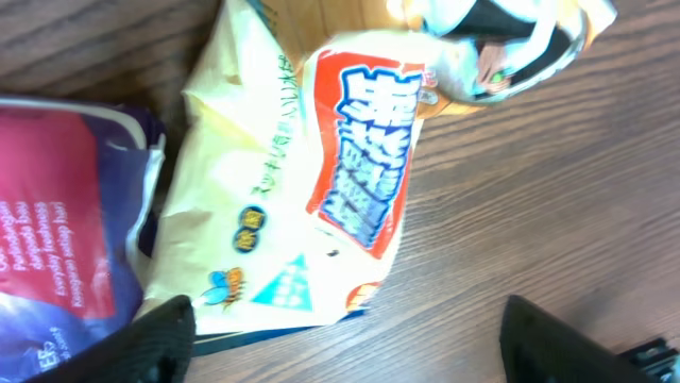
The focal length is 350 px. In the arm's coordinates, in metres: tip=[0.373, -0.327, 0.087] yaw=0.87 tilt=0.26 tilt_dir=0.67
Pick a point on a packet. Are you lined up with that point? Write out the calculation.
Packet: at (81, 149)
Spot straight below the gripper: (293, 173)
Gap right in the image ≈ -0.069 m
Gap up in the image ≈ 0.036 m
Image right, in the arm's axes = (cos(yaw), sin(yaw)) = (cos(0.87), sin(0.87)) = (0.645, 0.764)
Image up, in the arm's axes = (-sin(yaw), cos(yaw)) = (-0.764, 0.645)
Move = gap right × image right + gap up × image up = -0.069 × (0.645, 0.764) + 0.036 × (-0.764, 0.645) = (-0.072, -0.029) m
Target = tip + move = (0.373, -0.327) + (-0.072, -0.029) = (0.301, -0.356) m
Distance to move = √((-0.072)² + (-0.029)²) = 0.078 m
Lined up (within 0.02 m)? 0.078 ≥ 0.02, so no
